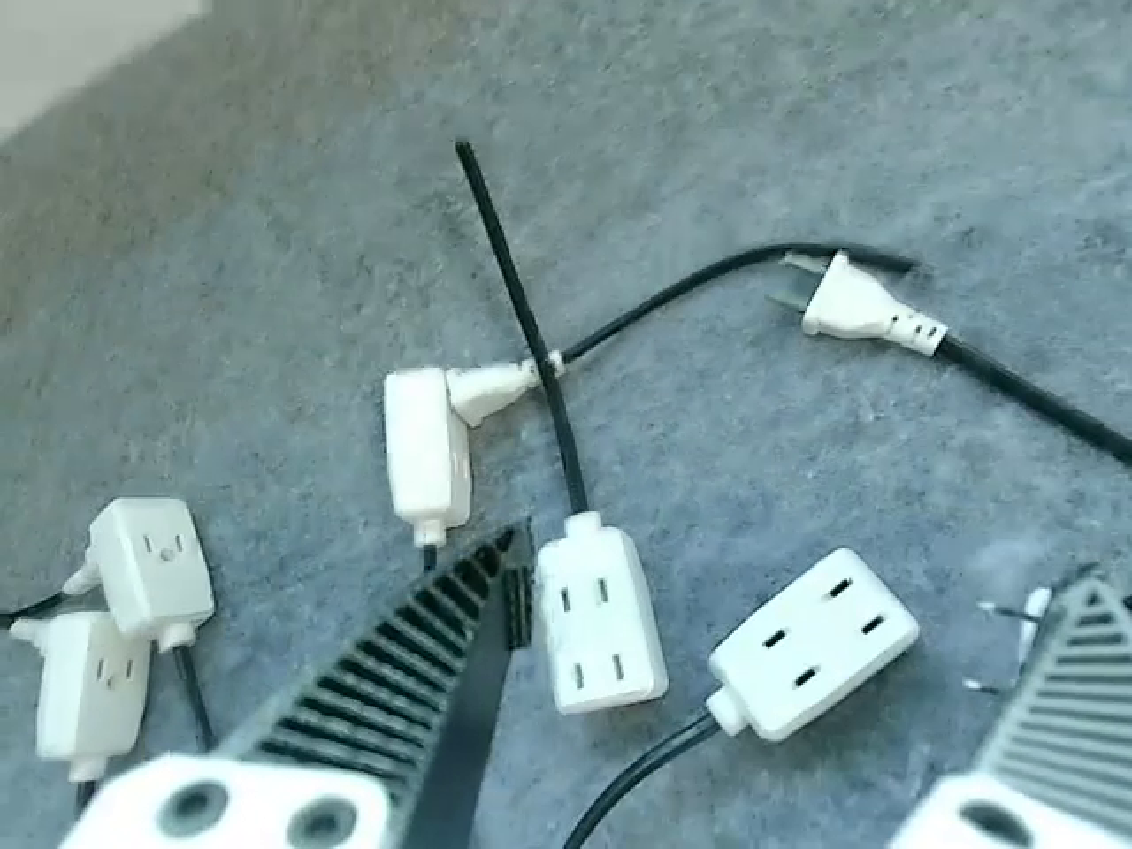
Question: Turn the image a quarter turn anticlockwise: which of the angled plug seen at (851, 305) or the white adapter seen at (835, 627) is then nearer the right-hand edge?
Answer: the white adapter

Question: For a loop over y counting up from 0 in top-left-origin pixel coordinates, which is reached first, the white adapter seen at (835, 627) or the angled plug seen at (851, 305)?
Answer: the angled plug

